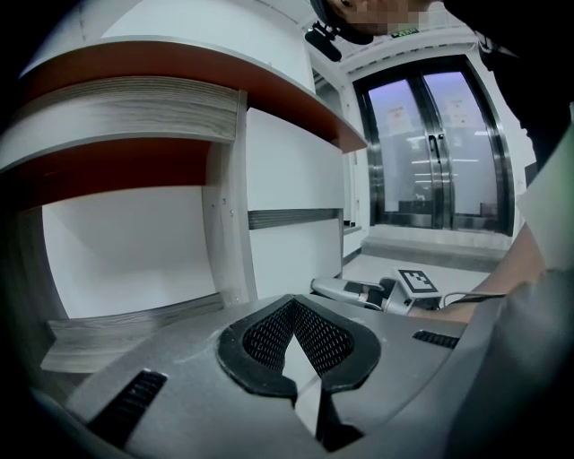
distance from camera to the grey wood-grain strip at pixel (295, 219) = 19 cm
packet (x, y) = no packet in this image
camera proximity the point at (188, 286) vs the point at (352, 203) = the point at (188, 286)
